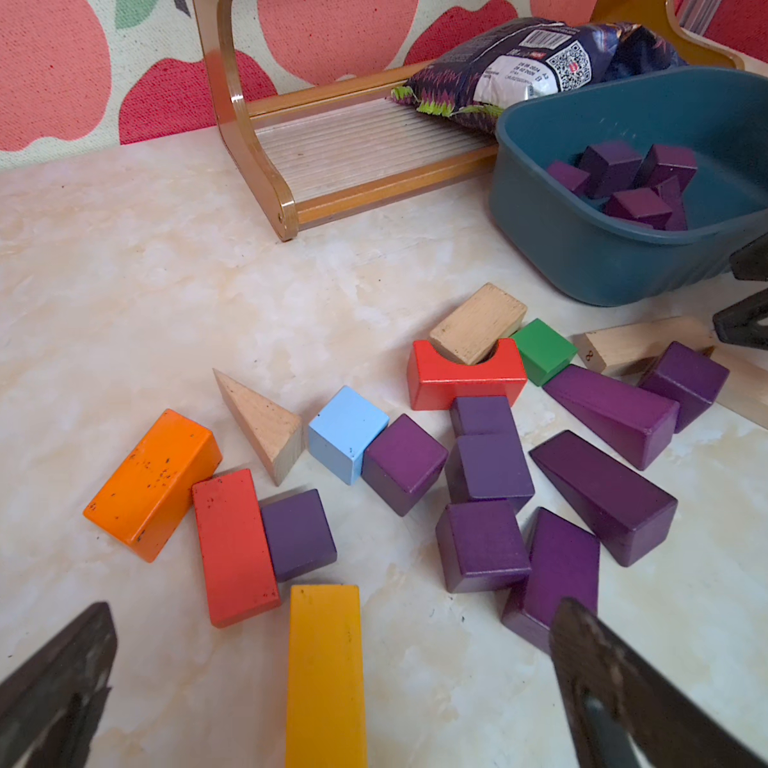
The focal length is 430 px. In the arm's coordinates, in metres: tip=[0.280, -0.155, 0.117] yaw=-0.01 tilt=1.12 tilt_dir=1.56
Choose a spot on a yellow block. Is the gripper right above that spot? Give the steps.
Yellow block: pixel (326, 666)
Where the gripper would land: (330, 665)
Offset right in the picture ~ -0.001 m
Offset up in the picture ~ 0.000 m
Picture right, in the arm's axes = (cos(yaw), sin(yaw)) = (cos(-0.01), sin(-0.01)) = (1.000, -0.010)
Picture up, in the arm's axes = (-sin(yaw), cos(yaw)) = (0.010, 1.000)
Move = offset right * picture right + offset up * picture up = -0.001 * (1.000, -0.010) + 0.000 * (0.010, 1.000) = (-0.001, 0.000) m
New position = tip + move = (0.280, -0.155) + (-0.001, 0.000) = (0.279, -0.155) m
Distance to move = sqrt((-0.001)**2 + 0.000**2) = 0.001 m
Lined up (within 0.02 m)? 0.001 < 0.02, so yes
